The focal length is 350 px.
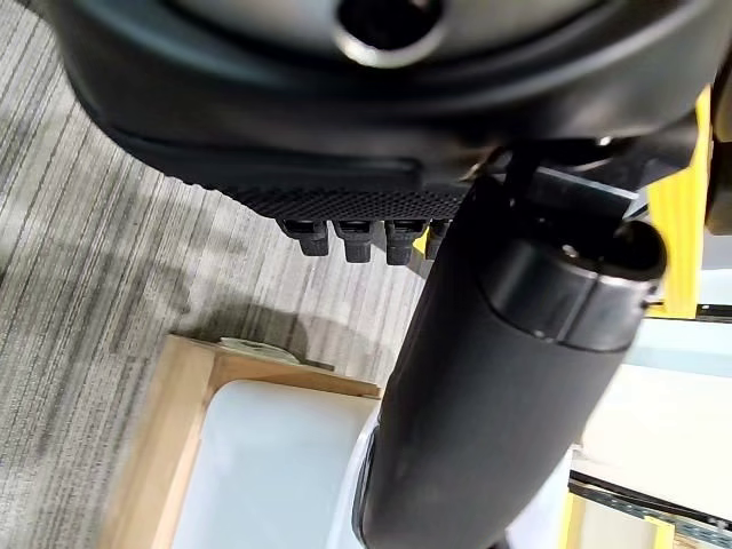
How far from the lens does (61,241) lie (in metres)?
0.433

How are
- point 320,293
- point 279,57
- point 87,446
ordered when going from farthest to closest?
point 320,293, point 87,446, point 279,57

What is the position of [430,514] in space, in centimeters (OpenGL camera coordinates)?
(1.4, -6.4, -9.9)

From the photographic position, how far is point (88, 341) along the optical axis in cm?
46.0

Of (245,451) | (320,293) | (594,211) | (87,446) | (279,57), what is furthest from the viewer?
(320,293)

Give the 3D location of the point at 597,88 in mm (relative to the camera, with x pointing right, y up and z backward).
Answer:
(28, 26, -45)

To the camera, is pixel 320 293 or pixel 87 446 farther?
pixel 320 293

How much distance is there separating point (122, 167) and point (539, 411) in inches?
23.02

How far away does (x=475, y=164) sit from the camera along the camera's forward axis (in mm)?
61

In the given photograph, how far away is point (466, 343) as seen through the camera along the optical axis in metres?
0.076

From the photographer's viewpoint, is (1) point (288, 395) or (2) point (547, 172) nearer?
(2) point (547, 172)

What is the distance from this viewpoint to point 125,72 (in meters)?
0.047

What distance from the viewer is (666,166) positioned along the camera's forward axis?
61mm

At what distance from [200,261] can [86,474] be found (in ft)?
1.072

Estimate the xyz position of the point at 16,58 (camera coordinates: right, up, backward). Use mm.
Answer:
(-423, 268, -384)

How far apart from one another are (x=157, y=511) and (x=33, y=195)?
0.416 m

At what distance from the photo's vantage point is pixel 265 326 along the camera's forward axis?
637 millimetres

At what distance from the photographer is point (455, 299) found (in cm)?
7.5

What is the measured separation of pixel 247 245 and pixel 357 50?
0.603m

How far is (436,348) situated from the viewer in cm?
8.2

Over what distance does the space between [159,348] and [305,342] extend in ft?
0.843

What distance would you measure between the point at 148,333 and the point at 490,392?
1.862 ft

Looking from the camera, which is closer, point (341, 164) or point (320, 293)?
point (341, 164)
